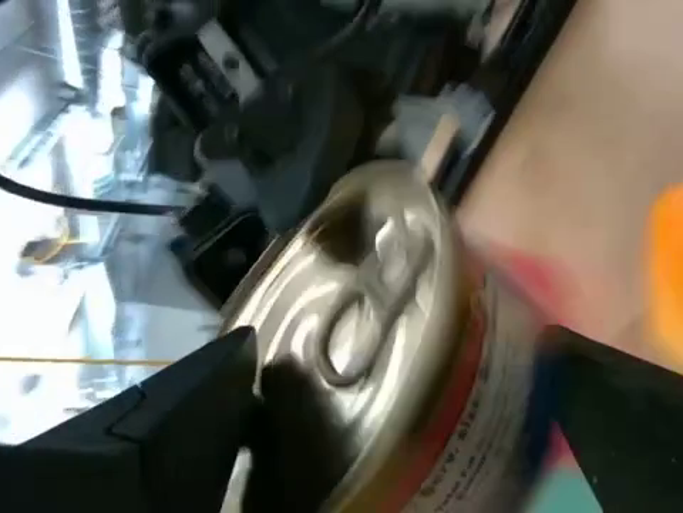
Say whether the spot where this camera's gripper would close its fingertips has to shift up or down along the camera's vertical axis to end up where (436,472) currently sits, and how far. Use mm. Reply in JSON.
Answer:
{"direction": "down", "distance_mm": 19}

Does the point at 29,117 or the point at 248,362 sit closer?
the point at 248,362

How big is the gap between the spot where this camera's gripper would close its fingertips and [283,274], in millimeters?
34

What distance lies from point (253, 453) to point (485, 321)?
0.182 ft

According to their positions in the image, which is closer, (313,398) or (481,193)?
(313,398)

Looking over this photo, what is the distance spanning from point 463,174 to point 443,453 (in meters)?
0.488

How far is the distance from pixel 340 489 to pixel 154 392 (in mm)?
37

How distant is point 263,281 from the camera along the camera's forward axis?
12.5 cm

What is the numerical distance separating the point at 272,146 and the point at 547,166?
0.315 m

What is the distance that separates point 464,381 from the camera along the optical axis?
8.3cm

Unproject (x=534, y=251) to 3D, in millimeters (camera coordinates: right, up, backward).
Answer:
(173, 4, -407)

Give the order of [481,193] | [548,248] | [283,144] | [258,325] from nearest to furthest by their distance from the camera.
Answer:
[258,325] → [283,144] → [548,248] → [481,193]

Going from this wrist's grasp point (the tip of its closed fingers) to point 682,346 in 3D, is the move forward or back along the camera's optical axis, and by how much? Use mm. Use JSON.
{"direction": "forward", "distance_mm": 106}

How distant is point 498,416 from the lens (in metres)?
0.087

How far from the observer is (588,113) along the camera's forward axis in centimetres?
36.9

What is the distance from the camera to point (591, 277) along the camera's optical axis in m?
0.336

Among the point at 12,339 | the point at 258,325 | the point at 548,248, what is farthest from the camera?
the point at 12,339

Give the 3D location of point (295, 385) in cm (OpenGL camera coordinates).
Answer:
(-1.0, -2.7, -9.8)

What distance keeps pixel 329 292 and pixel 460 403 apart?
0.124 feet

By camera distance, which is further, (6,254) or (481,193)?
(6,254)

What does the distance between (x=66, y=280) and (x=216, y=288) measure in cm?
352.8

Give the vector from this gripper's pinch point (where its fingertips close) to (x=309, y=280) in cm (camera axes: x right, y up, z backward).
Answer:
(-2.1, 1.5, -0.3)

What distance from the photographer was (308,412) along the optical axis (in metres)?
0.093

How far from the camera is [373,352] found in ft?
0.293

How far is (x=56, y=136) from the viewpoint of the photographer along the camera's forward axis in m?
3.279

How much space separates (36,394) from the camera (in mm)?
3006

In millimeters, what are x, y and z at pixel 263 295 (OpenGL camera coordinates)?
(-20, -10, -121)
